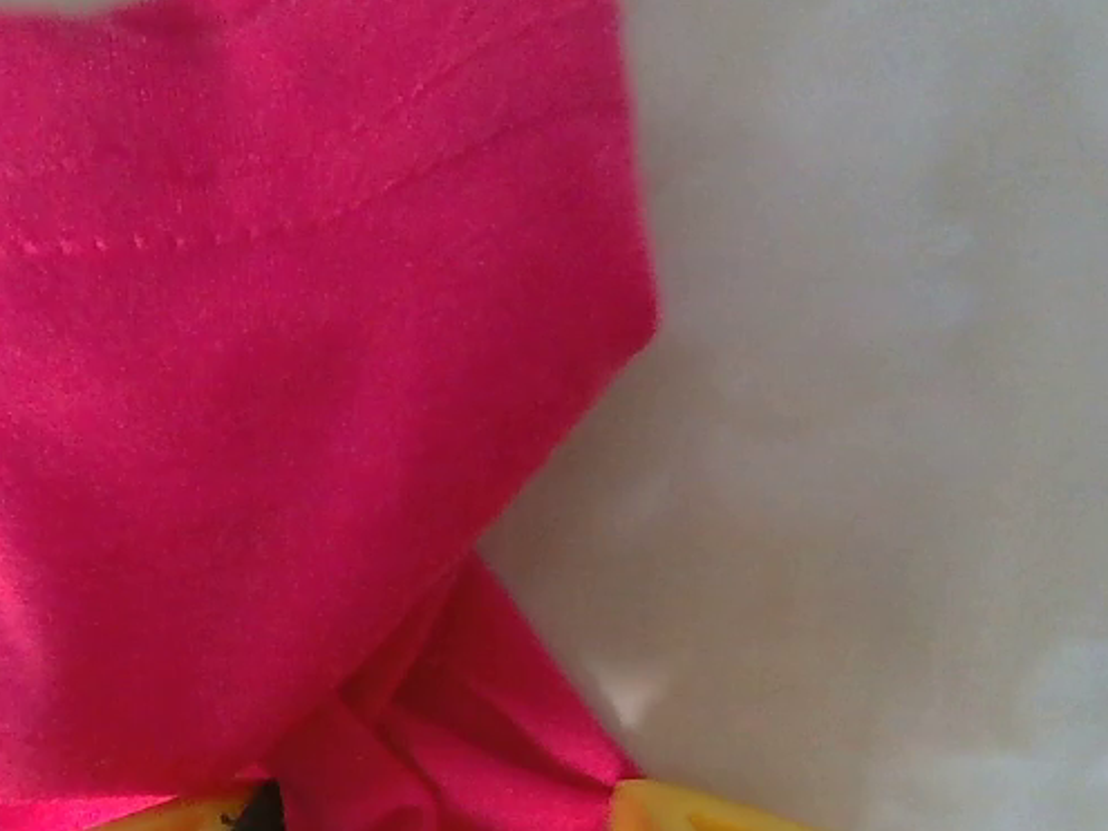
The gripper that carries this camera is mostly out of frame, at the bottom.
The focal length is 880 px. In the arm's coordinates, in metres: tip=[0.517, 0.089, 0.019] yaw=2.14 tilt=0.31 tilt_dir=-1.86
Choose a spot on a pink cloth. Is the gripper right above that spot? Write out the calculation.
Pink cloth: at (160, 330)
Where the gripper would land: (447, 824)
Offset right in the picture ≈ -0.024 m
Offset up in the picture ≈ 0.052 m
Picture right, in the arm's axes = (cos(yaw), sin(yaw)) = (cos(2.14), sin(2.14)) = (-0.539, 0.842)
Picture up, in the arm's axes = (-sin(yaw), cos(yaw)) = (-0.842, -0.539)
Move = offset right × picture right + offset up × picture up = -0.024 × (-0.539, 0.842) + 0.052 × (-0.842, -0.539) = (-0.031, -0.048) m
Target = tip + move = (0.517, 0.089) + (-0.031, -0.048) = (0.486, 0.041) m
Length of the move = √((-0.031)² + (-0.048)²) = 0.057 m
Lined up (within 0.02 m)? 0.057 ≥ 0.02, so no
